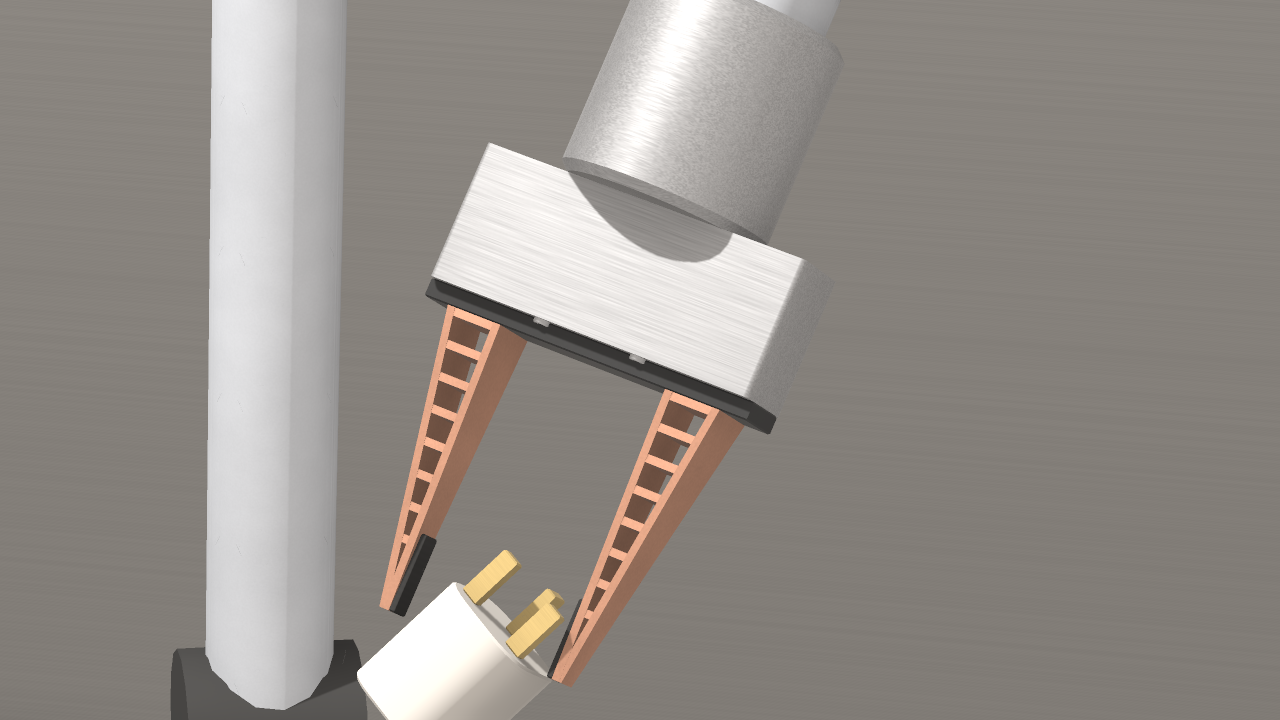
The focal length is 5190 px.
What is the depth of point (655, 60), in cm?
153.7
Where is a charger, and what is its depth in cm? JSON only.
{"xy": [465, 654], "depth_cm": 153.0}
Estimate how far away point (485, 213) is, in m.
1.57
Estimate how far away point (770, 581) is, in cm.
243.0
